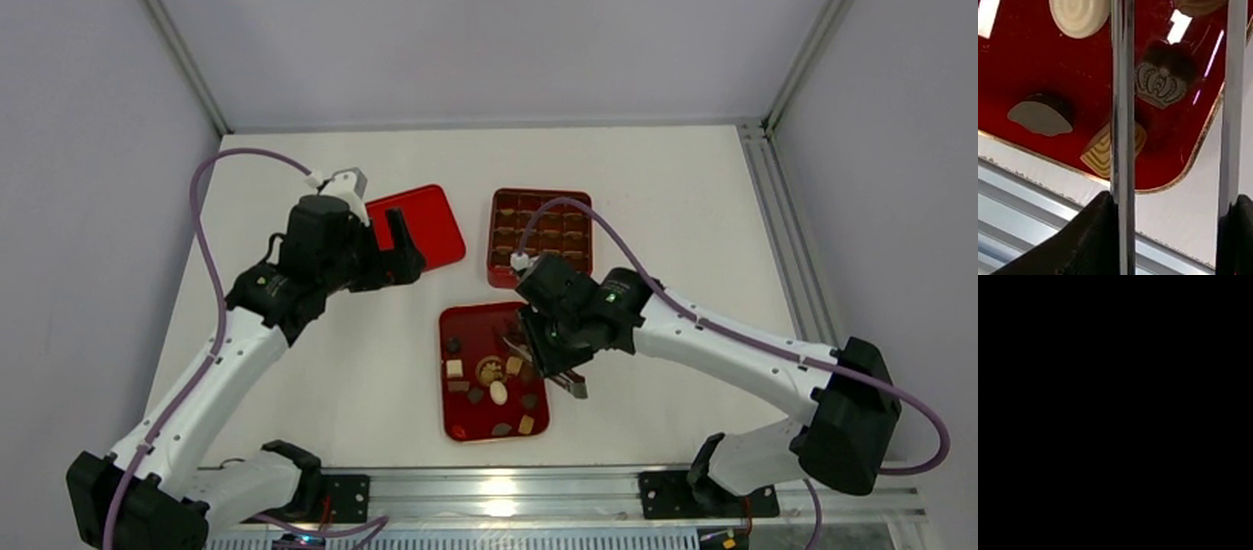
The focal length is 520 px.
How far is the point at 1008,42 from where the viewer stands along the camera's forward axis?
0.853 feet

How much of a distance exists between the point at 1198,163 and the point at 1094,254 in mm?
172

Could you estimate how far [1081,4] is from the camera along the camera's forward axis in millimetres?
226

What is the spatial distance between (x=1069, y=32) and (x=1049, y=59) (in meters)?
0.026

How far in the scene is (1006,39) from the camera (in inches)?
10.21

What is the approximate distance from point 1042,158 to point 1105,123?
35 millimetres

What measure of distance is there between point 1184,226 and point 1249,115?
0.078 m

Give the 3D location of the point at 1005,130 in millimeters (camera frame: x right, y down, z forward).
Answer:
(-54, -4, 270)

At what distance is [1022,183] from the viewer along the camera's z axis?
30.5 cm

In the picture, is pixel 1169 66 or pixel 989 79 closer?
pixel 1169 66

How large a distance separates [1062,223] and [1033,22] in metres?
0.121

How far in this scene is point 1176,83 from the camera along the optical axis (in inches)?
9.00

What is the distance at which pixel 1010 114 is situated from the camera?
266 mm

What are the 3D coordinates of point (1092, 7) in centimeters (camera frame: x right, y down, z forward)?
(-1.0, -5.6, 22.7)

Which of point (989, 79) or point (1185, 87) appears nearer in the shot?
point (1185, 87)

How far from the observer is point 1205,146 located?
26.2 cm

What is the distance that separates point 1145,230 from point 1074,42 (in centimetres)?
11.5

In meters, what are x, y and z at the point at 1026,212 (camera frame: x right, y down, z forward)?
(-0.051, 0.044, 0.314)

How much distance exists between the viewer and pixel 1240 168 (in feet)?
0.855

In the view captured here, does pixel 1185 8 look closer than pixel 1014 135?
Yes

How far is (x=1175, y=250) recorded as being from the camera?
299 millimetres
